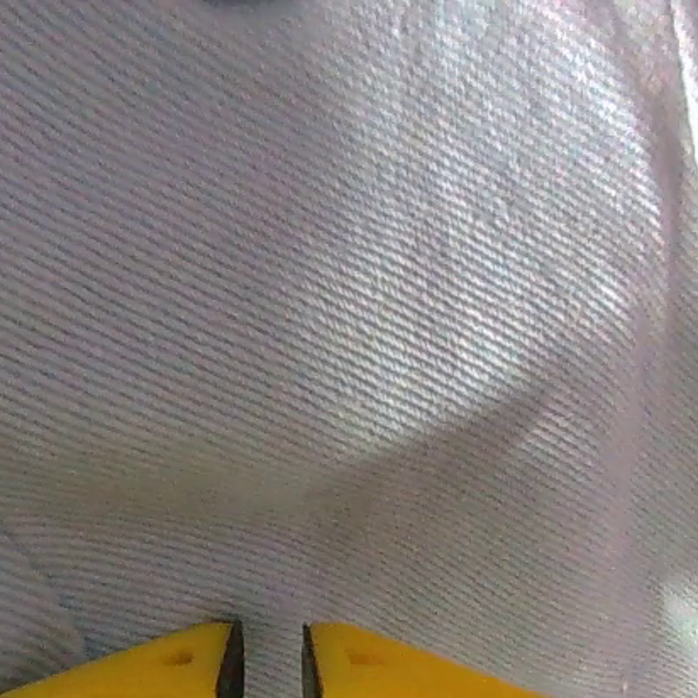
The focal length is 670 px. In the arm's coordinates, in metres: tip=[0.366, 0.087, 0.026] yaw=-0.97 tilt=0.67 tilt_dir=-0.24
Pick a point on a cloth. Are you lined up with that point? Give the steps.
Cloth: pixel (153, 317)
Where the gripper would land if lowered straight down: (271, 614)
Offset right in the picture ≈ -0.019 m
Offset up in the picture ≈ 0.042 m
Picture right, in the arm's axes = (cos(yaw), sin(yaw)) = (cos(-0.97), sin(-0.97)) = (0.565, -0.825)
Picture up, in the arm's axes = (-sin(yaw), cos(yaw)) = (0.825, 0.565)
Move = offset right · picture right + offset up · picture up = -0.019 · (0.565, -0.825) + 0.042 · (0.825, 0.565) = (0.024, 0.039) m
New position = tip + move = (0.366, 0.087) + (0.024, 0.039) = (0.390, 0.126) m
Distance to move = √(0.024² + 0.039²) = 0.046 m
Lined up (within 0.02 m)? 0.046 ≥ 0.02, so no
